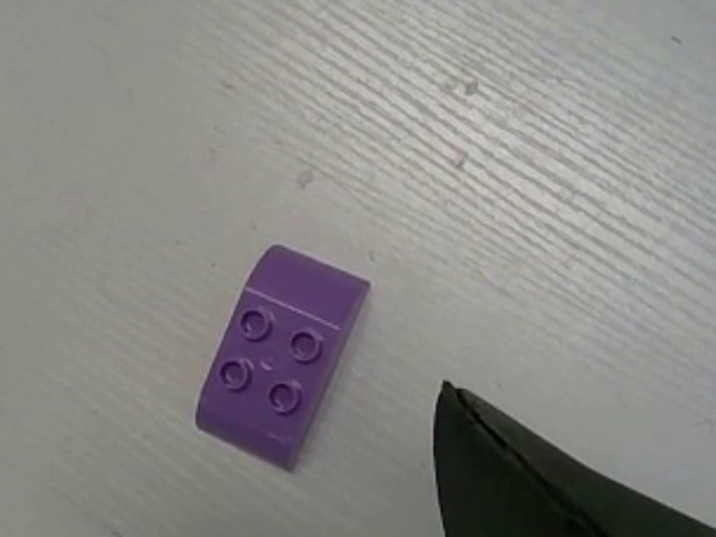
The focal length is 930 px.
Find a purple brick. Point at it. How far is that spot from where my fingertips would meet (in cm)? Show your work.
Where the fingertips would meet: pixel (199, 409), depth: about 14.9 cm
Purple brick: pixel (297, 305), depth: about 26.8 cm
Ahead = object depth - fingertip depth = 26.8 - 14.9 = 11.9 cm
Right of the fingertips: about 2.3 cm
Down from the fingertips: about -1.7 cm
Total distance = sqrt(ahead^2 + right^2 + down^2) = sqrt(11.9^2 + 2.3^2 + (-1.7)^2) = 12.2 cm
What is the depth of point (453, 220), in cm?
27.5
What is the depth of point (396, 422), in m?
0.278
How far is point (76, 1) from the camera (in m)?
0.309
